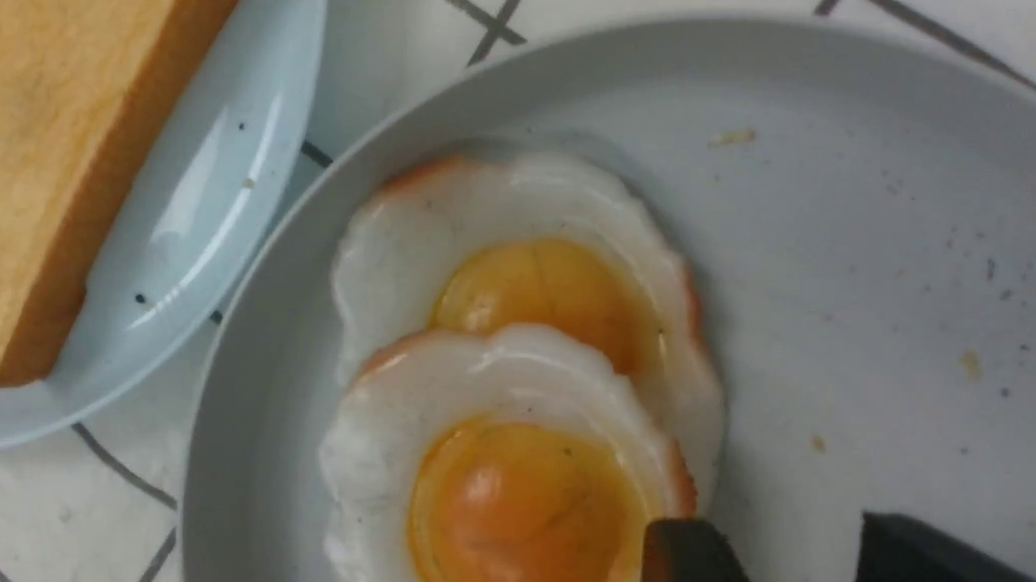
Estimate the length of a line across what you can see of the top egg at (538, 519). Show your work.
True size ≈ 6.1 cm
Opposite edges: (329, 519), (653, 519)
Apparent size = 653 - 329 = 324 px
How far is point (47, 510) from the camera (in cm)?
20.5
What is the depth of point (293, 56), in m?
0.178
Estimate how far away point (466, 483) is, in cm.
15.9
